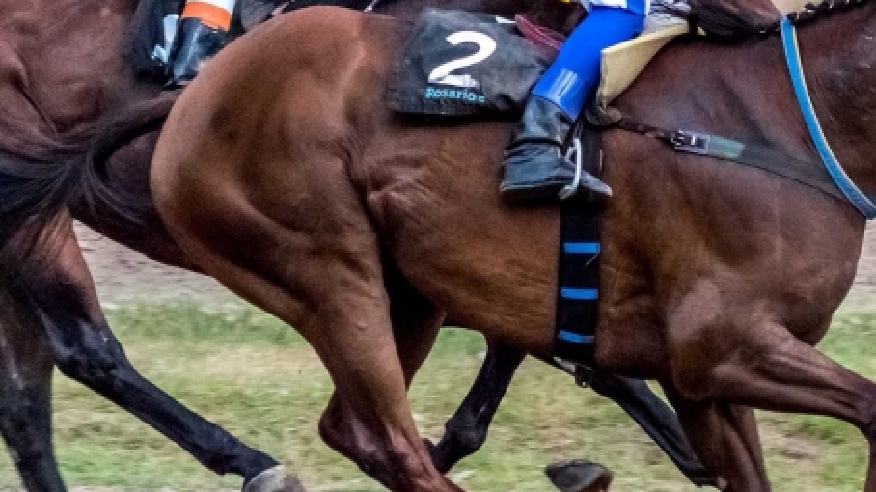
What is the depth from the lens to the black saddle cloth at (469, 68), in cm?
896.9
